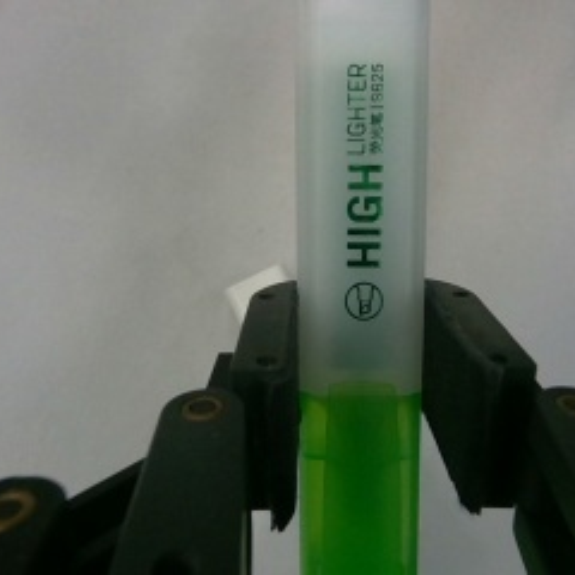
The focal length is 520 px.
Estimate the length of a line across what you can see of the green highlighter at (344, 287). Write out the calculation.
Real size ≈ 2.0 cm
Edges: (300, 287), (422, 287)
Apparent size = 422 − 300 = 122 px
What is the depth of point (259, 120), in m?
0.181
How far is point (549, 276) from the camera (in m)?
0.184
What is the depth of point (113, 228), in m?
0.173
